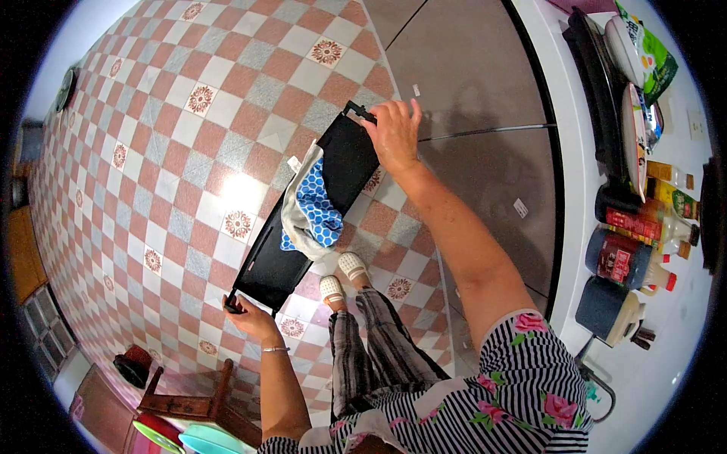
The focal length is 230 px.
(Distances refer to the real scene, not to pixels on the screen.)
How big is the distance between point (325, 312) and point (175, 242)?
844mm

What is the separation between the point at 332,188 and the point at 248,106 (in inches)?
25.30

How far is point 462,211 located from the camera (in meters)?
0.325

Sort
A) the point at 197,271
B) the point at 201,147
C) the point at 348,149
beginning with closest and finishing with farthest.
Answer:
the point at 348,149
the point at 201,147
the point at 197,271

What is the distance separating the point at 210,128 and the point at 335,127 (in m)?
0.716

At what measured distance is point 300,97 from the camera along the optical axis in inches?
33.93

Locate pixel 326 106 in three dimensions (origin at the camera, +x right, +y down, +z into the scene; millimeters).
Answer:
(-163, -463, 910)

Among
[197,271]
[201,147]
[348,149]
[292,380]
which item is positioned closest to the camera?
[292,380]

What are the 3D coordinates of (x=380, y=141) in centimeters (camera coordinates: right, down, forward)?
(2.7, -12.2, 37.4)

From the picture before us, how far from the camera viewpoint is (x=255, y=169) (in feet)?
2.941

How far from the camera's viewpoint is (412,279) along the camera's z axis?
1.180 metres

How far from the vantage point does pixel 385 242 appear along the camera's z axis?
109.2 cm

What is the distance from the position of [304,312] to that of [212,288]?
0.498 metres

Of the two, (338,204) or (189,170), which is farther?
(189,170)

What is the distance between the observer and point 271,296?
0.516 metres

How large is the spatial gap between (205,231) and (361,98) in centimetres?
92.9

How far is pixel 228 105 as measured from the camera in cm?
79.2

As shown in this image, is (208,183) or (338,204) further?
(208,183)

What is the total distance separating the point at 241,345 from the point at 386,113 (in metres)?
1.365

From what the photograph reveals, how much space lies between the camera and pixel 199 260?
3.001 feet

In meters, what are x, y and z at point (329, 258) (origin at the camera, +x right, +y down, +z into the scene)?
(-0.158, 0.200, 1.035)

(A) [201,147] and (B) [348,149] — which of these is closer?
(B) [348,149]

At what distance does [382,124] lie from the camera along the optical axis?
0.363m
